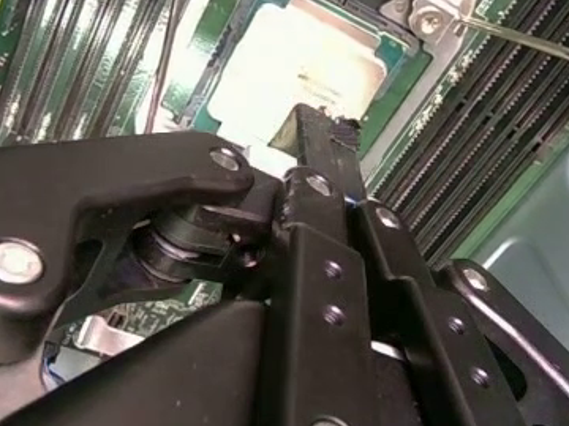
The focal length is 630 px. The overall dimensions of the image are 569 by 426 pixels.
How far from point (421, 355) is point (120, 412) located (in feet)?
0.15

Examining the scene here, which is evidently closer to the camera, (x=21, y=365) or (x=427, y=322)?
(x=21, y=365)

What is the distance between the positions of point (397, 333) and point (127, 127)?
122 millimetres

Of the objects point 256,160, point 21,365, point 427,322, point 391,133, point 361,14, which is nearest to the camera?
point 21,365

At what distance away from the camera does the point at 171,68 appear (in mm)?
181

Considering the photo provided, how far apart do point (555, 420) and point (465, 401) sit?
3.2 cm

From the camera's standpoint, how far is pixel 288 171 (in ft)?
0.42

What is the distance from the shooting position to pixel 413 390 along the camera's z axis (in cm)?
9.0

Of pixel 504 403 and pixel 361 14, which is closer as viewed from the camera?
pixel 504 403

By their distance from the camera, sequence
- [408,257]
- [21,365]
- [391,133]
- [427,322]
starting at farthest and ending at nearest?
[391,133]
[408,257]
[427,322]
[21,365]

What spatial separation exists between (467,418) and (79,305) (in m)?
0.06

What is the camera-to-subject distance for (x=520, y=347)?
109 mm

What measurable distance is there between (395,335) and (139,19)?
0.12m

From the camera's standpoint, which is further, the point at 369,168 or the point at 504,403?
the point at 369,168

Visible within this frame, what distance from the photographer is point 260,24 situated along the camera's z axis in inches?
6.65

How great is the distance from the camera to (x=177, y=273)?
11.0 cm

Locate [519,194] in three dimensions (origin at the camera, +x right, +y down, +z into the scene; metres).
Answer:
(0.079, -0.006, 0.213)

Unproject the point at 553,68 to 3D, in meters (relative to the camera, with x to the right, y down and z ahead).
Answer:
(0.080, -0.043, 0.185)

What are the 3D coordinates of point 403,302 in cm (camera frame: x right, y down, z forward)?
(1.9, 1.4, 10.2)

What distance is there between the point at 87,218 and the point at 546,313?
0.15 m

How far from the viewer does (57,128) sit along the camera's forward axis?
190 mm

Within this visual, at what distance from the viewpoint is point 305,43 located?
0.566 feet

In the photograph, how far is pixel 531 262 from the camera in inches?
8.04
